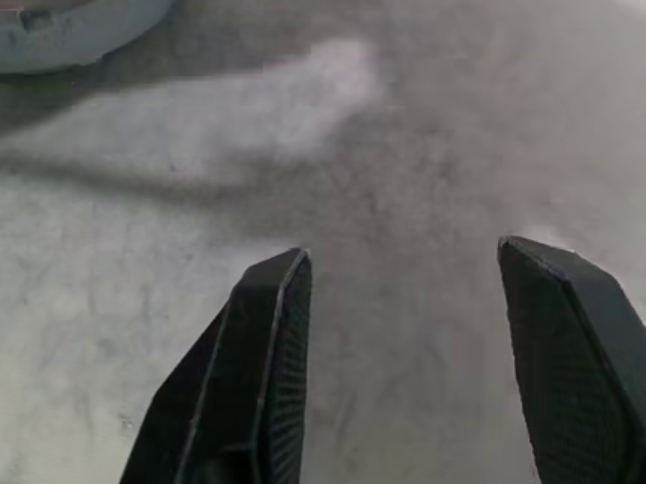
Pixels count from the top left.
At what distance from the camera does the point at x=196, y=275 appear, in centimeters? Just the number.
13.2
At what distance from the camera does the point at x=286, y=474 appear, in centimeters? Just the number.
7.2
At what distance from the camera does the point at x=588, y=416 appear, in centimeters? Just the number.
6.5
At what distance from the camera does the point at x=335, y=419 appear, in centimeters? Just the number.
11.4
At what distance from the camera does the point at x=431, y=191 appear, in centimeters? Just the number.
14.2
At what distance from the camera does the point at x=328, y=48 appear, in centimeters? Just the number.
16.2
